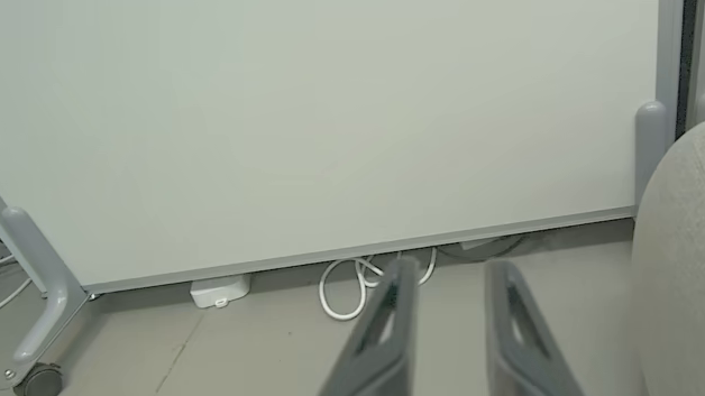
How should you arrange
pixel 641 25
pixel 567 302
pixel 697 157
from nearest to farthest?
pixel 697 157 < pixel 641 25 < pixel 567 302

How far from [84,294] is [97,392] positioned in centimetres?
19.8

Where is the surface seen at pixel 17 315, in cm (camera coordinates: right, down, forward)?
(-63.9, 23.0, 115.4)

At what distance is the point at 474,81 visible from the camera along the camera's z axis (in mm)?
717

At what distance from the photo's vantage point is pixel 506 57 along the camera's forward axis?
0.69 meters

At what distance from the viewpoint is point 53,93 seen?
82.4cm

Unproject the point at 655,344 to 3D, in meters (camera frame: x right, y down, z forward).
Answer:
(0.253, 0.123, 0.420)

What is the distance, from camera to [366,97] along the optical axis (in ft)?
2.47

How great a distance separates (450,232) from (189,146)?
0.40m

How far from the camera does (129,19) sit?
0.75 m

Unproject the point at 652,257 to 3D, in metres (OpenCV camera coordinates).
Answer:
(0.253, 0.049, 0.429)

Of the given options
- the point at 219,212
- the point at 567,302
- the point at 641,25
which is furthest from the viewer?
the point at 219,212

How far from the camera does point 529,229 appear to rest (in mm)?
825

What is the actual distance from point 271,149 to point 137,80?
187 millimetres

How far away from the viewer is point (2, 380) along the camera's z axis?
988 millimetres

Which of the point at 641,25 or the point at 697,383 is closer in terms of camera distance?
the point at 697,383

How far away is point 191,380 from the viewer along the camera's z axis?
2.788ft

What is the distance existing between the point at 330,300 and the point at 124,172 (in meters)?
0.36

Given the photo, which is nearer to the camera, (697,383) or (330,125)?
(697,383)

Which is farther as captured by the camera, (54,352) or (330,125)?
(54,352)

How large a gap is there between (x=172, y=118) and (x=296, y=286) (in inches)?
13.36

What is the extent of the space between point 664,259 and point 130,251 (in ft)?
2.71

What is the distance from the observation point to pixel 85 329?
1.05 m
